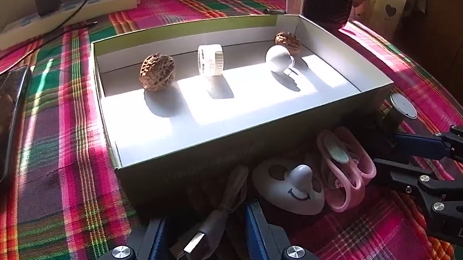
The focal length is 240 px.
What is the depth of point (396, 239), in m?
0.116
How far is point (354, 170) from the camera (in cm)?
12.6
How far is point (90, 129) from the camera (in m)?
0.164
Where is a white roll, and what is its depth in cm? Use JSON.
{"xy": [209, 54], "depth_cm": 18.8}
